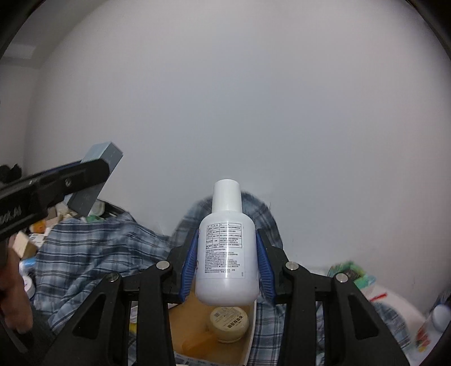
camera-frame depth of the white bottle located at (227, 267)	88 millimetres
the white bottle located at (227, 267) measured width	35 millimetres
